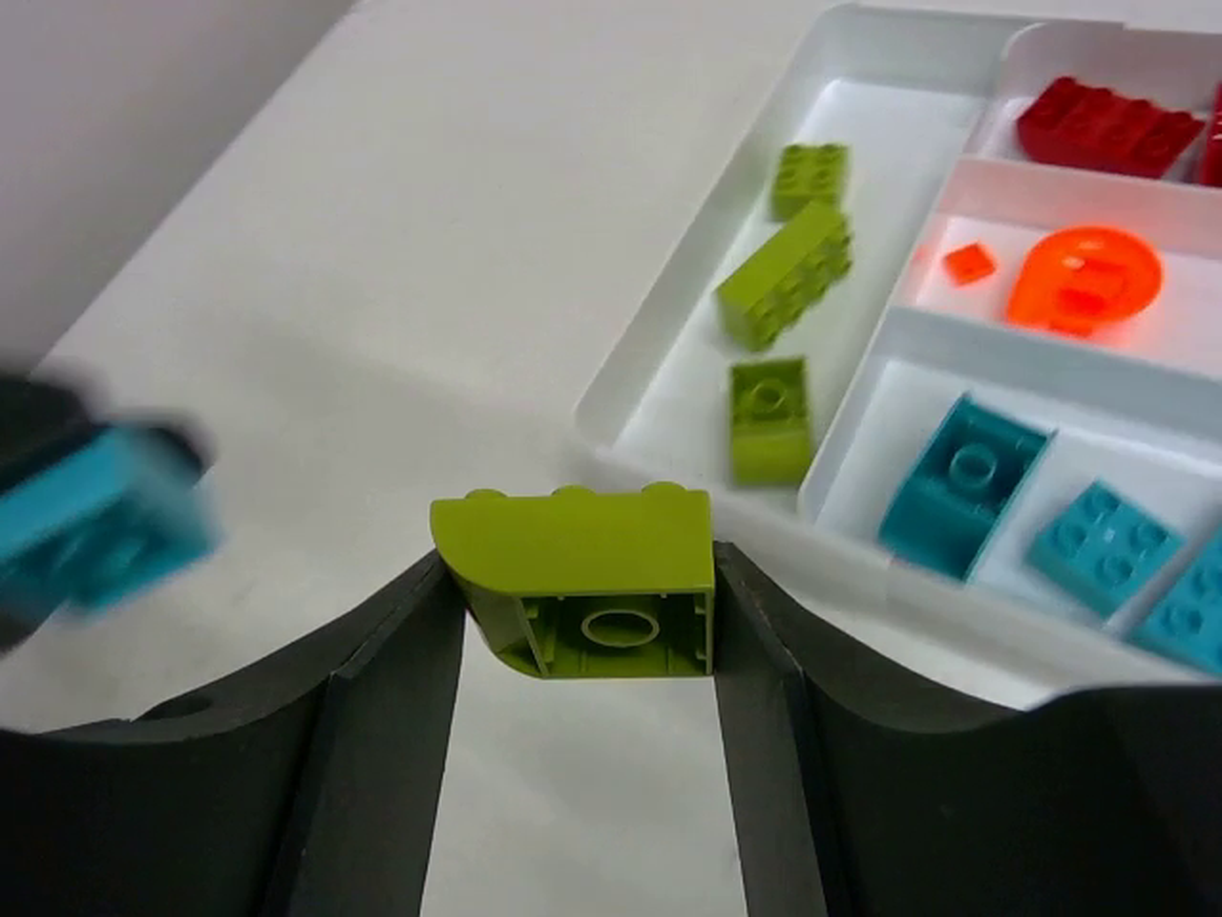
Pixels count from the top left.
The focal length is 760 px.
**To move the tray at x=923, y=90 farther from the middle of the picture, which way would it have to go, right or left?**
right

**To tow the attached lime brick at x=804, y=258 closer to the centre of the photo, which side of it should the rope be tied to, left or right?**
left

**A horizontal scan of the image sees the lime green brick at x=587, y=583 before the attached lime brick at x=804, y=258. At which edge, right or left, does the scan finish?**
right

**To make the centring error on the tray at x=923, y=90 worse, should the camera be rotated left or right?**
left

